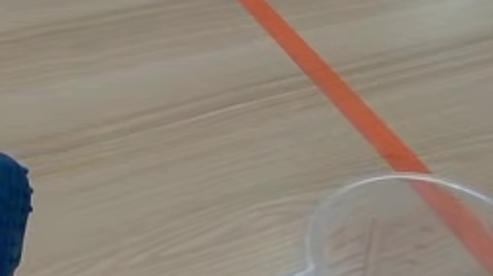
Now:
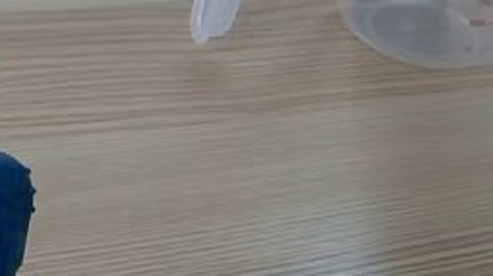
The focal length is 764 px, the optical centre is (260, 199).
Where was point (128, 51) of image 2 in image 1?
out of view
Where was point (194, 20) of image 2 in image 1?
out of view
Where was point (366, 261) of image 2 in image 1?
out of view
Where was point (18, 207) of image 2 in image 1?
on the gripper
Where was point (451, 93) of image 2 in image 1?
out of view
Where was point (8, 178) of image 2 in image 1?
on the gripper
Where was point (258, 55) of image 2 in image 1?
out of view
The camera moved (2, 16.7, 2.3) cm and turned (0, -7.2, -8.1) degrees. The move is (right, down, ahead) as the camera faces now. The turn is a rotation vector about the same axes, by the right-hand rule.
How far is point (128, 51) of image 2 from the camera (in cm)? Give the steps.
Same point in image 1: out of view, so can't triangulate
Depth ≈ 29.0 cm
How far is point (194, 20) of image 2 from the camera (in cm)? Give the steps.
Same point in image 1: out of view, so can't triangulate
Depth ≈ 28.1 cm
